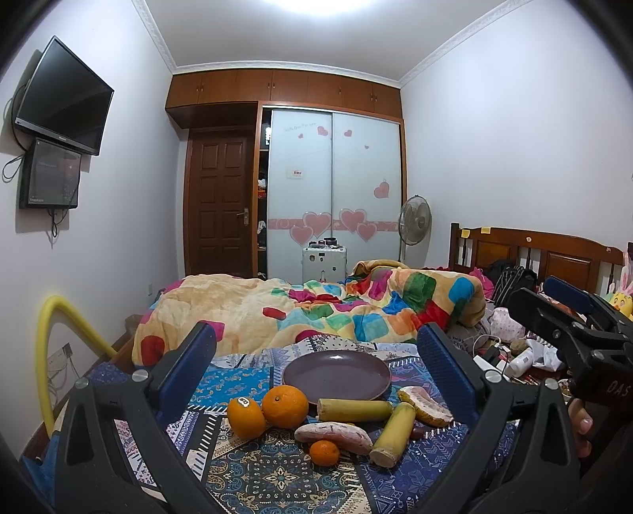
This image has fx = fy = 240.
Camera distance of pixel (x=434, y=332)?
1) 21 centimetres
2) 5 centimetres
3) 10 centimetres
3)
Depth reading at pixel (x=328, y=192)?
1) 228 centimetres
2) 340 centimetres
1)
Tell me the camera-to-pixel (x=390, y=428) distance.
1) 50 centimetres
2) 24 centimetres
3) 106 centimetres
2)
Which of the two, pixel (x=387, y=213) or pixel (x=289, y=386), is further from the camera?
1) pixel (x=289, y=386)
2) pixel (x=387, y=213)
2)
